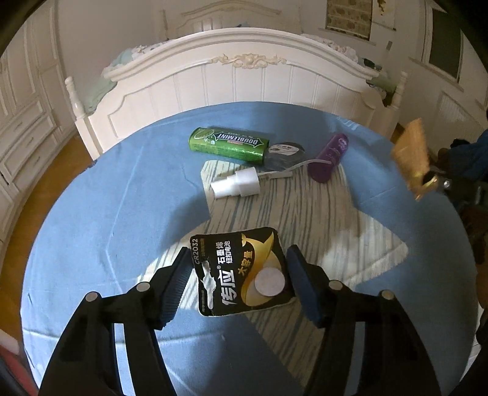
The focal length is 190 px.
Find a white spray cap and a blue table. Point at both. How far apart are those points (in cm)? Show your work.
White spray cap: pixel (236, 184), depth ~ 14.5 cm
Blue table: pixel (91, 219), depth ~ 13.4 cm
Difference in the image plane ~ 13.8 cm
Depth difference = 14.5 - 13.4 = 1.1 cm
Total distance = sqrt(difference in the image plane**2 + depth difference**2) = sqrt(13.8**2 + 1.1**2) = 13.8 cm
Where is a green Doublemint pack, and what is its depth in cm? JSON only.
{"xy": [229, 143], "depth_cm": 17.5}
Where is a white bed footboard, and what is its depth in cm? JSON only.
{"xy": [244, 88], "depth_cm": 73.9}
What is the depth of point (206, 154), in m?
0.190
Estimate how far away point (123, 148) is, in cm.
19.6
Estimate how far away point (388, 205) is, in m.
0.148
